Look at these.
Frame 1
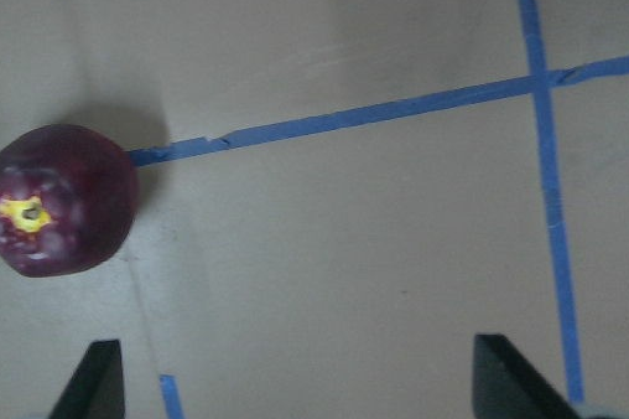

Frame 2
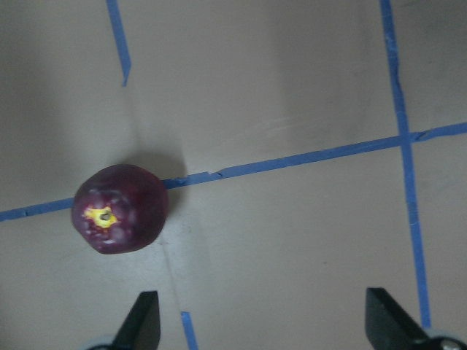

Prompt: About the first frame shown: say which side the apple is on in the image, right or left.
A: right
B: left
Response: B

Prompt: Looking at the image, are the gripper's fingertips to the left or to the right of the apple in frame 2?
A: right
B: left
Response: A

